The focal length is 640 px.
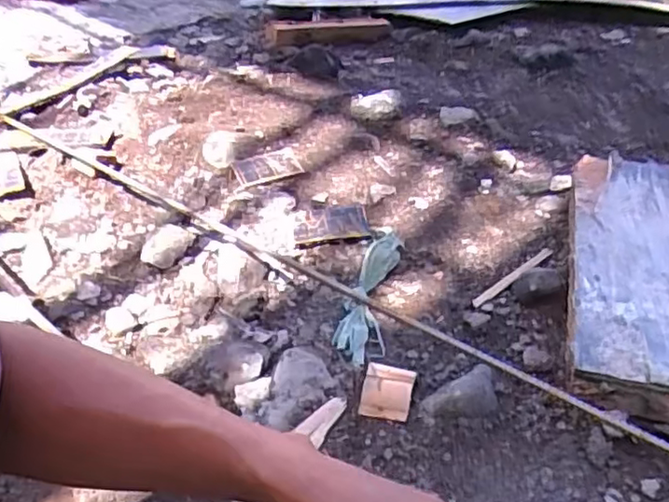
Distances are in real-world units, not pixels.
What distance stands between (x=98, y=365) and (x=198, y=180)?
0.68 m

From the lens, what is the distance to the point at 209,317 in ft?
2.70

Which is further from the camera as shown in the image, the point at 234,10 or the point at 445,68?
the point at 234,10

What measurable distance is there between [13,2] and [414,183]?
50.55 inches

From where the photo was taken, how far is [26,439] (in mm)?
367

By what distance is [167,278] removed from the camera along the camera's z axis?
88.1 centimetres

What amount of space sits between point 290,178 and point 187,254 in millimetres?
218

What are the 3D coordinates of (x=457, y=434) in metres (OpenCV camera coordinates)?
(0.131, 0.195, 0.678)

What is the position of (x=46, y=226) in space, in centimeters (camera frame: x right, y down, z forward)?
(-44.3, -3.8, 97.9)

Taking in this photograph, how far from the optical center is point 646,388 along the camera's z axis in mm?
656

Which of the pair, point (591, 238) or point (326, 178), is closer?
point (591, 238)

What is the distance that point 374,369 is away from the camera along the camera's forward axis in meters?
0.74

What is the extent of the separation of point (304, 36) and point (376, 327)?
865 mm

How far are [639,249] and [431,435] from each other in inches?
14.49

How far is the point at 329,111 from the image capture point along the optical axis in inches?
46.83

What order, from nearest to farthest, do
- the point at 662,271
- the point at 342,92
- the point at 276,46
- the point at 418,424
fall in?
1. the point at 418,424
2. the point at 662,271
3. the point at 342,92
4. the point at 276,46

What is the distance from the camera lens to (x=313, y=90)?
1270 mm

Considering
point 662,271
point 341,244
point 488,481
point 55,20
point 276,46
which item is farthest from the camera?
point 55,20

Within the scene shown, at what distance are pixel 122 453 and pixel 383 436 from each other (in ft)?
1.22

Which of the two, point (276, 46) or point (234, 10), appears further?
point (234, 10)

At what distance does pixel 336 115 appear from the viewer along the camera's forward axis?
1.18 meters

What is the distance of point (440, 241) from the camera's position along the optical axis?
0.94 m

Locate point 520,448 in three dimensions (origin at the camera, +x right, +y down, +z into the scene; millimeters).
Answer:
(194, 206, 667)
